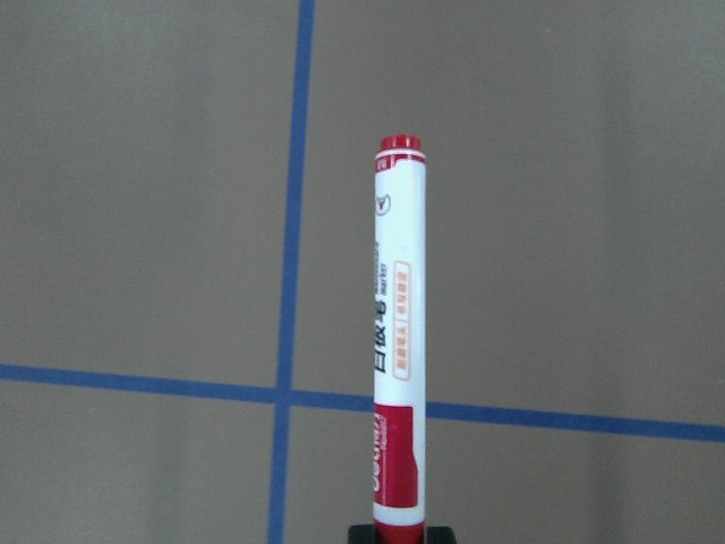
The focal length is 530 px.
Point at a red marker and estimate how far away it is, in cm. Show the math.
Pixel: (399, 435)
Opposite edges: (375, 338), (423, 339)
Size in the image = √((423 − 375)² + (339 − 338)²) = 48 px
True size ≈ 1.3 cm
Depth = focal length × true size ÷ size in the image = 530 × 1.3 ÷ 48 = 14.4 cm
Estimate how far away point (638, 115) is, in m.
0.321
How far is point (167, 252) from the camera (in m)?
0.339
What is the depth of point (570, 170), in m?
0.322
